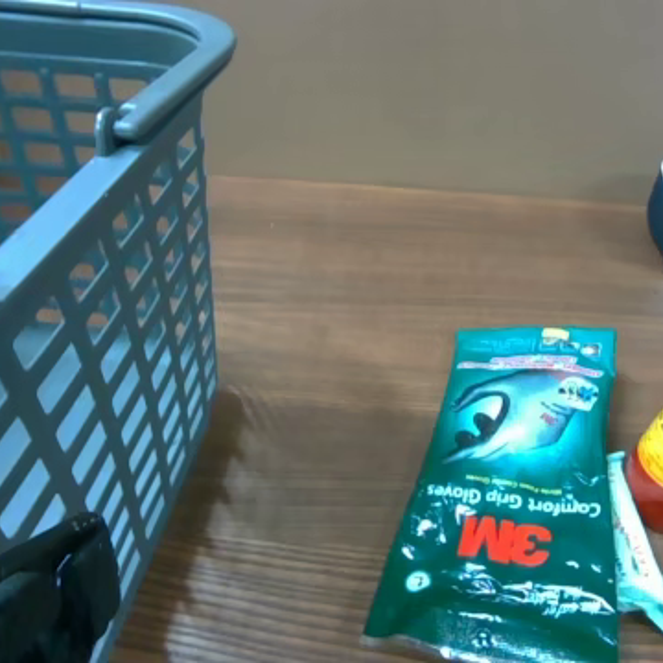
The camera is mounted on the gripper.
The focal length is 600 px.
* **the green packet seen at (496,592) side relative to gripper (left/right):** Right.
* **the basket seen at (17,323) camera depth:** 19.1 cm.
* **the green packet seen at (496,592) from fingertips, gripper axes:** Right: 5.3 cm, down: 21.9 cm, forward: 17.7 cm.
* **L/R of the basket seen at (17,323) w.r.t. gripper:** Left.
